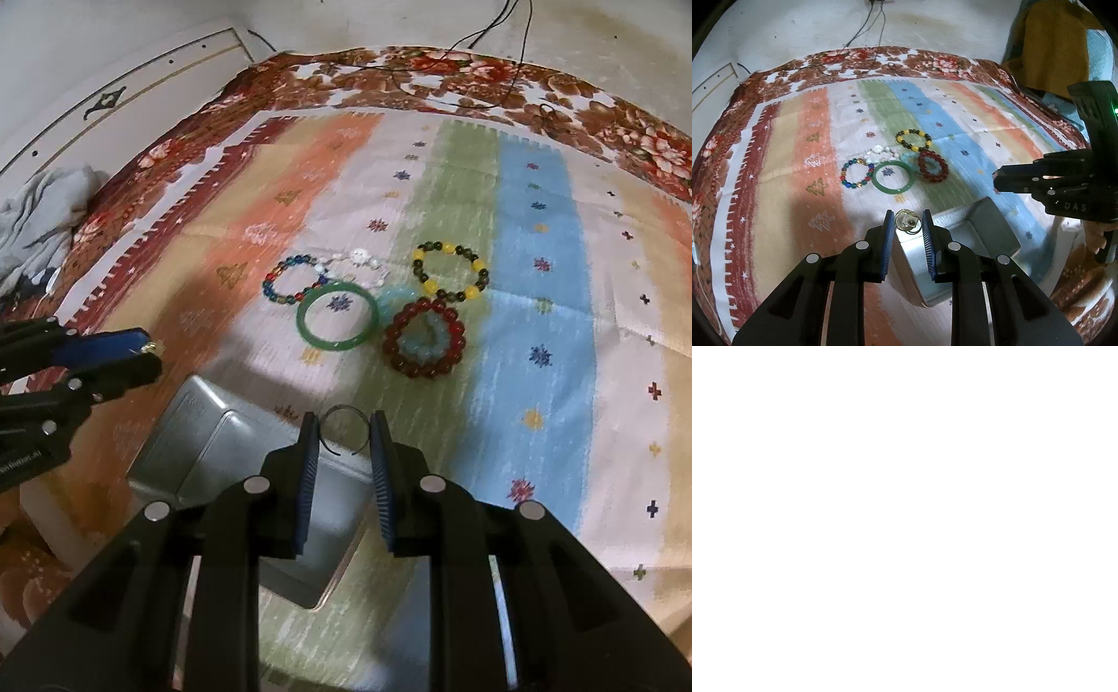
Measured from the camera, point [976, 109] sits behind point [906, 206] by 29.3 cm.
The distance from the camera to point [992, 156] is 38.5 cm.
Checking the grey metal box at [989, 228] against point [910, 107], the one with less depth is the grey metal box at [989, 228].
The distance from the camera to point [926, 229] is 9.6 cm.
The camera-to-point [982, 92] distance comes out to 72.6 cm.
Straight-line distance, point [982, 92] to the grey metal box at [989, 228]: 78.4 cm.
